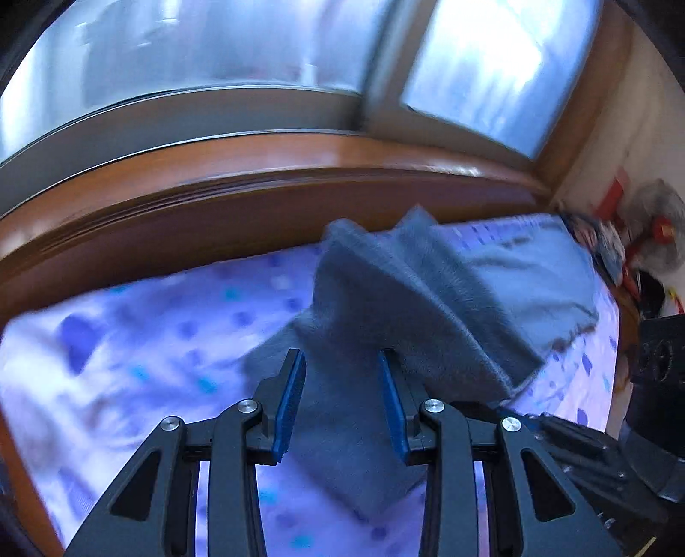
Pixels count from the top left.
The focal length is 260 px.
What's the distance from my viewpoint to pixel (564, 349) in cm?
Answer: 26.4
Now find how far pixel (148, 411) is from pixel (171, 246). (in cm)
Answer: 12.2
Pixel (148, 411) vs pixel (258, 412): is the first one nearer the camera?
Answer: No.
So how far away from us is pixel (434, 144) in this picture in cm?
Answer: 35.3
